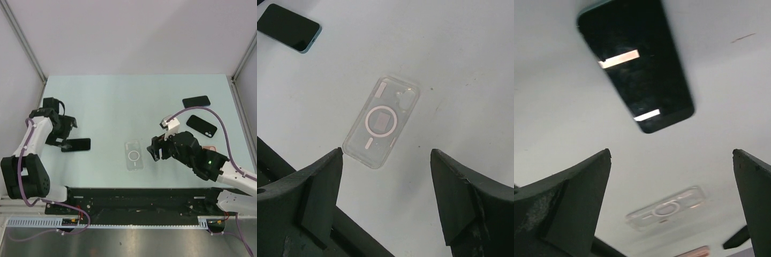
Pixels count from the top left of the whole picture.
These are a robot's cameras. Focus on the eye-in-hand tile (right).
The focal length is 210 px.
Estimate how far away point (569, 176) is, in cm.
9.5
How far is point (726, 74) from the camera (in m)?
0.231
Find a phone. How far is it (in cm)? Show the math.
Location: (636, 69)
Opposite edges: (607, 75), (675, 47)
Size in pixels = √((675 - 607)² + (75 - 47)²) = 74 px
Real size ≈ 6.7 cm
Distance from the camera = focal length · real size / size in pixels = 210 · 6.7 / 74 = 19.0 cm
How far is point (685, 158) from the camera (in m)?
0.314
